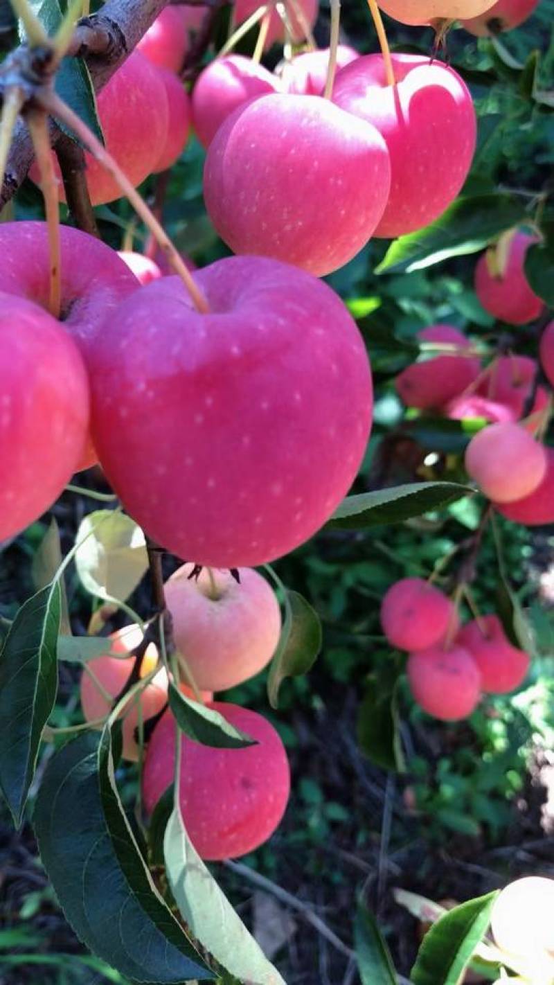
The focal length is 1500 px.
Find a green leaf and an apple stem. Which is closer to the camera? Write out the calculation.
Green leaf: pixel (453, 233), depth ≈ 35.8 cm
Apple stem: pixel (128, 191), depth ≈ 18.8 cm
Compare the depths: 18.8 < 35.8
Answer: apple stem
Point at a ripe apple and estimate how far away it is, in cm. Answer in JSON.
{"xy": [233, 412], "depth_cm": 19.9}
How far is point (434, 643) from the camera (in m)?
0.475
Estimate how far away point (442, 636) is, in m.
0.476
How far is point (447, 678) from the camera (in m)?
0.458
